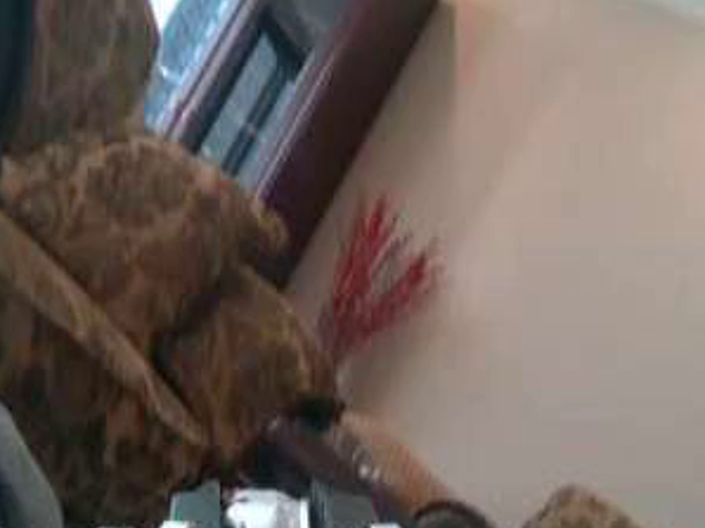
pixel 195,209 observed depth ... 133 cm
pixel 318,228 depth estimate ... 287 cm
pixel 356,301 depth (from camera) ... 273 cm
